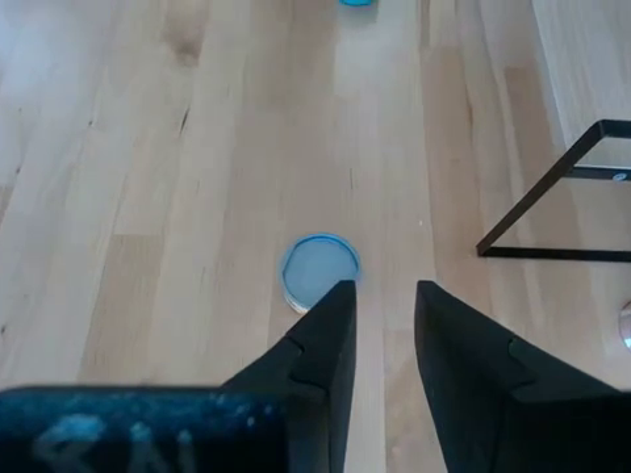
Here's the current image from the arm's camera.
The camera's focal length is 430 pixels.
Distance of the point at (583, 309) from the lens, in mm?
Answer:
Close to 356 millimeters.
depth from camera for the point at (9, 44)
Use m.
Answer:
0.454 meters, roughly.
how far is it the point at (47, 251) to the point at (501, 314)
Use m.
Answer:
Looks like 0.390 meters.
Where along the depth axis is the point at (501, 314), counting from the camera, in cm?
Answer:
Estimated at 35.3 centimeters.
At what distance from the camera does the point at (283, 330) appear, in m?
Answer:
0.345 meters or so.
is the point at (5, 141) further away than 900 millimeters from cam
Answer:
No.
